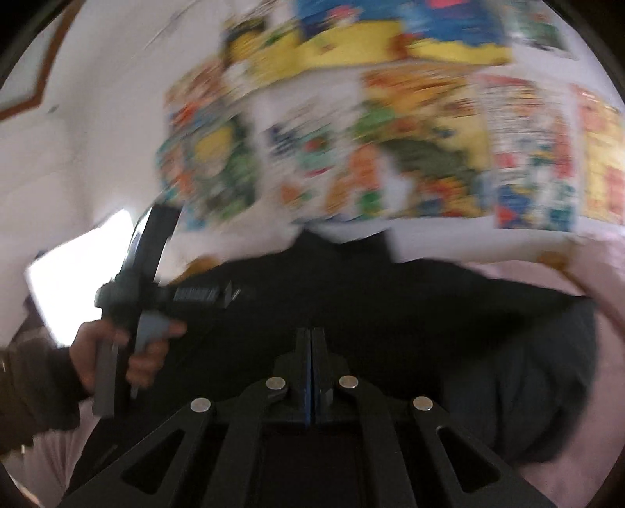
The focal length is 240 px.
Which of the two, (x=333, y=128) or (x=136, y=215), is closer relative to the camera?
(x=333, y=128)

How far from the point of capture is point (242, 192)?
632 mm

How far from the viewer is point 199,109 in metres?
0.56

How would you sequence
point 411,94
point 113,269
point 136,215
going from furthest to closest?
point 113,269 → point 136,215 → point 411,94

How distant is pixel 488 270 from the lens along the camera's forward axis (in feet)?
1.23

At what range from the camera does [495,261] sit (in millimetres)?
442

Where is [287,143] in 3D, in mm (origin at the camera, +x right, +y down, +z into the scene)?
(-51, -314, 524)

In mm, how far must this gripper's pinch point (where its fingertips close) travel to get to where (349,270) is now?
322

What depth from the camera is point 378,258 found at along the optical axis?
1.438 feet

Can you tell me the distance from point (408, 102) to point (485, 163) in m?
0.21

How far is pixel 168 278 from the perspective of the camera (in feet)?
3.32

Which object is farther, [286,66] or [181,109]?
[181,109]

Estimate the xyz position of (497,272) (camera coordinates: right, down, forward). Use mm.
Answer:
(366, 1, 361)

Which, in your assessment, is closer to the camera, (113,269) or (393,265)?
(393,265)

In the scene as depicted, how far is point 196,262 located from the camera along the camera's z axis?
750mm

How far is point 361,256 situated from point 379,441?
0.43 m

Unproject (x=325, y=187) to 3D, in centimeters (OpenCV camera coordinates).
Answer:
(3.9, -19.7, 53.4)

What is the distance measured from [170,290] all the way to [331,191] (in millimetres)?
445

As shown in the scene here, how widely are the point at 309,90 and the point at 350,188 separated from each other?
262mm

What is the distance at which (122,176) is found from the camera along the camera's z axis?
864 millimetres

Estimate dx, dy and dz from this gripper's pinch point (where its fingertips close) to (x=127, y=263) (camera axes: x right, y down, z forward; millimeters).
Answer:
(-151, -43, 29)

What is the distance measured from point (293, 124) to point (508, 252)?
0.60 meters

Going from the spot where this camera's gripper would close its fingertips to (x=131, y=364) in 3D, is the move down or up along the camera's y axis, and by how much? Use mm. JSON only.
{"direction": "down", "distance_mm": 45}

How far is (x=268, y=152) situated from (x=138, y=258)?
1.597 ft

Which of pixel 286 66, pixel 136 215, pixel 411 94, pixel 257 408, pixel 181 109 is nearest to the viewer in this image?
pixel 257 408

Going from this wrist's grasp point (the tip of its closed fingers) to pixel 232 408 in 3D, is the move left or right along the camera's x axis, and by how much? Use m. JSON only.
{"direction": "left", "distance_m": 0.023}

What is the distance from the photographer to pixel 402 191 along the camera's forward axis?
1.568ft
